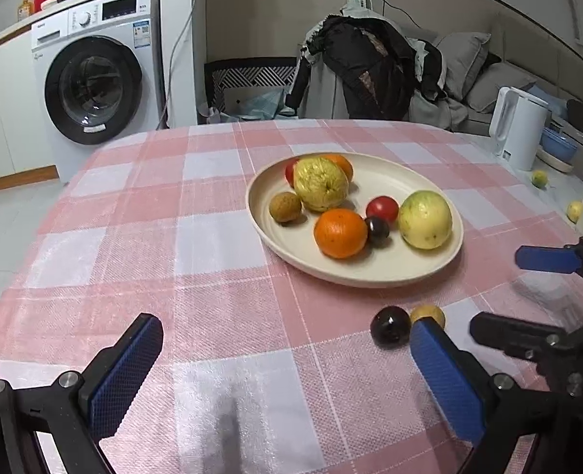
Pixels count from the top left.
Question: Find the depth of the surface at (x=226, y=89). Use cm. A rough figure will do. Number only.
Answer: 149

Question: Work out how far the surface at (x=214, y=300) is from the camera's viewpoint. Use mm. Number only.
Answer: 195

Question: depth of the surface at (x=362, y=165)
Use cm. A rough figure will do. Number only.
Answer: 32

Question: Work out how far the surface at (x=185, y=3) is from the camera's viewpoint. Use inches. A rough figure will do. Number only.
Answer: 32

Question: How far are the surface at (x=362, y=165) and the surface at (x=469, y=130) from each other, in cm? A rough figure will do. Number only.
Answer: 110

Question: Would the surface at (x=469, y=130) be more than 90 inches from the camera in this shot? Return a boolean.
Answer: false

